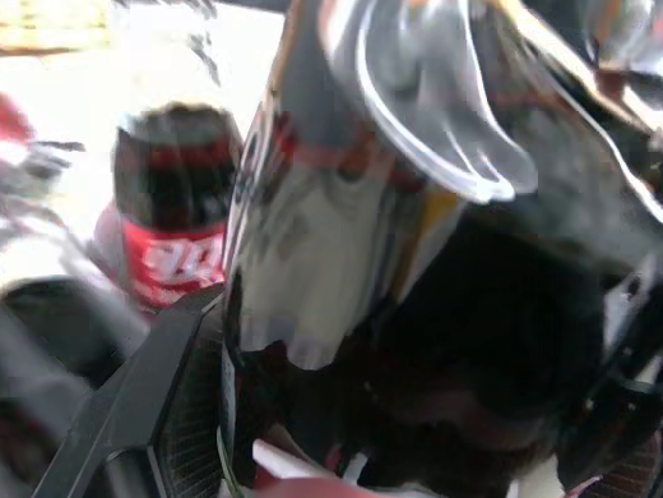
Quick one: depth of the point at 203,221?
Approx. 17.1 centimeters
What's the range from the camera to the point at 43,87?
Approx. 43.6 centimeters
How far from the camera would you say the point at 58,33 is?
Approx. 46.7 centimeters
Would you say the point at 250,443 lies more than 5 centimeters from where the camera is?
Yes
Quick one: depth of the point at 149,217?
Approx. 16.5 centimeters
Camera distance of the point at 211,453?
Approx. 7.2 centimeters
